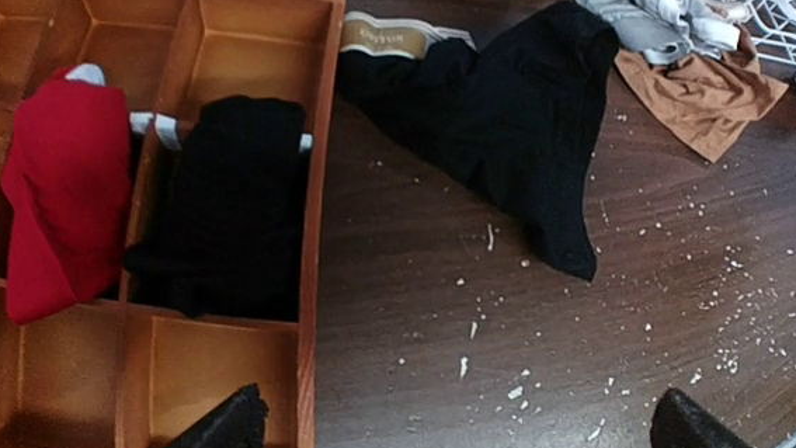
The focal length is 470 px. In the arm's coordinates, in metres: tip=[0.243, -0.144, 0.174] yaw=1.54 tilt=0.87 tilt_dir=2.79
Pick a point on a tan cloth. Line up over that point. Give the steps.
Tan cloth: at (704, 99)
Spot straight below the gripper: (357, 381)
Error right in the picture ~ 0.257 m
Error up in the picture ~ 0.206 m
Picture right, in the arm's axes = (cos(yaw), sin(yaw)) = (cos(1.54), sin(1.54)) = (0.031, 1.000)
Picture up, in the arm's axes = (-sin(yaw), cos(yaw)) = (-1.000, 0.031)
Move = error right * picture right + error up * picture up = 0.257 * (0.031, 1.000) + 0.206 * (-1.000, 0.031) = (-0.198, 0.263) m
New position = tip + move = (0.243, -0.144) + (-0.198, 0.263) = (0.045, 0.119) m
Length of the move = sqrt((-0.198)**2 + 0.263**2) = 0.329 m
Lined up before moving (within 0.02 m)? 0.329 >= 0.02, so no
